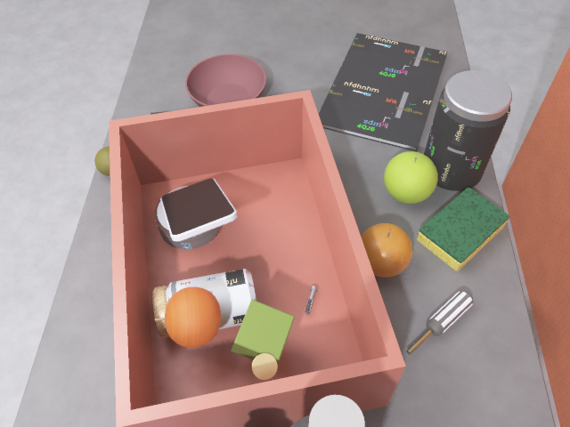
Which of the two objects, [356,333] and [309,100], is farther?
[309,100]

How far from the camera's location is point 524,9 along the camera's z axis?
202.8cm

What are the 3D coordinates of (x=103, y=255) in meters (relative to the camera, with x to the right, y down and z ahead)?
(-0.236, 0.055, 0.712)

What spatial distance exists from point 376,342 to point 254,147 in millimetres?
340

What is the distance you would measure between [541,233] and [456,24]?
56.5cm

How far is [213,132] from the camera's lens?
722mm

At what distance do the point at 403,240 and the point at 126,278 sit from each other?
319 mm

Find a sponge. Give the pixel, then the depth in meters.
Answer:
(462, 228), 0.696 meters

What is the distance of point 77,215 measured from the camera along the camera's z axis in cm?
150.7

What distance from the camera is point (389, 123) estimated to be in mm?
831

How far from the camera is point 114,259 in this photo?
568 millimetres

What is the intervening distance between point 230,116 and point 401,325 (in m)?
0.337

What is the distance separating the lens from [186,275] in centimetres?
68.9

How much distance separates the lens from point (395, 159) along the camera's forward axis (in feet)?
2.376

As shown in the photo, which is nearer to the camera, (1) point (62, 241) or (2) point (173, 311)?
(2) point (173, 311)

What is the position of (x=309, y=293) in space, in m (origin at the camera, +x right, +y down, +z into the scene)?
(0.030, 0.098, 0.671)

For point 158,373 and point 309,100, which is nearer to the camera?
point 158,373

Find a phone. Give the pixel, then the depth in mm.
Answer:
(197, 209), 628 mm

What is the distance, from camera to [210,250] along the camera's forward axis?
2.330 feet
